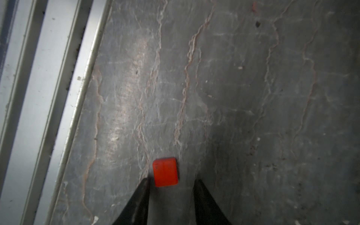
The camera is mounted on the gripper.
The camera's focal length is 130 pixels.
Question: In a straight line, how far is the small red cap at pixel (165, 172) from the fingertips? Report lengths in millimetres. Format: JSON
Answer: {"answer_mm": 13}

